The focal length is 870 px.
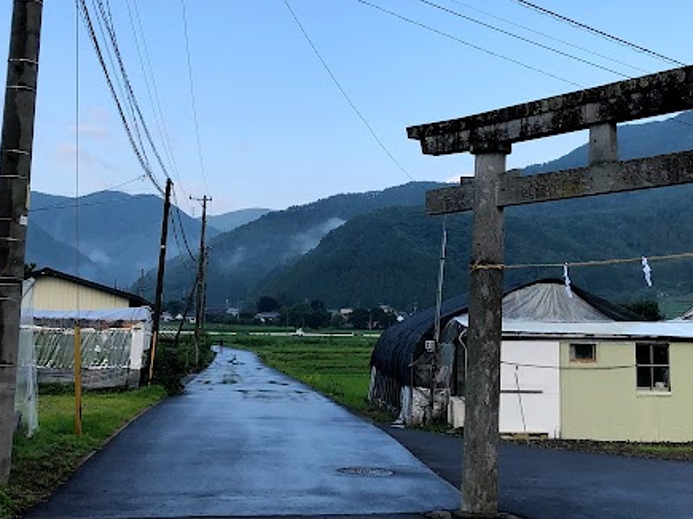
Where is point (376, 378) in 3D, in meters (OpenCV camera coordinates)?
(1.22, 4.58, 34.16)

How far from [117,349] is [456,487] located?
26511 millimetres

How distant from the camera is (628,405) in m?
22.9

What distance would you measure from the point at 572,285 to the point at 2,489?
21.6 meters

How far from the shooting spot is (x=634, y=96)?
8.92 metres

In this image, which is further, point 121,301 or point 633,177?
point 121,301

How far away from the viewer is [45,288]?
43822 millimetres

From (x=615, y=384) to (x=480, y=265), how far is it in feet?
45.6

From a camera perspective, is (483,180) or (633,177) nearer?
(633,177)

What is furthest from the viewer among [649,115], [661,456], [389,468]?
[661,456]

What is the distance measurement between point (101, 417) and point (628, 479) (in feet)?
42.3

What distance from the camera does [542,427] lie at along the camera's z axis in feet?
75.2

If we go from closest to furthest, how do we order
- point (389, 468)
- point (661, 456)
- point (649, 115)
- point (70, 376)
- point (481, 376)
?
point (649, 115) → point (481, 376) → point (389, 468) → point (661, 456) → point (70, 376)

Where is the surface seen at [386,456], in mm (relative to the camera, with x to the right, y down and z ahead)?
(783, 3716, 16805)

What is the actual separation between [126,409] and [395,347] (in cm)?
886

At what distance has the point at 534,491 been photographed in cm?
1307

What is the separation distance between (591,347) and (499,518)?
13799mm

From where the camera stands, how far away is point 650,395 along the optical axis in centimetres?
2288

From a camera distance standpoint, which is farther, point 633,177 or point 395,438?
point 395,438

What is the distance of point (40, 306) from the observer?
43252mm

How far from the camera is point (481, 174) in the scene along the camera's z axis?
1067 centimetres

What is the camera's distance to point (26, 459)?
45.9ft

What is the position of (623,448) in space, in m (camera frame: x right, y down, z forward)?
(6.74, 4.58, 21.04)
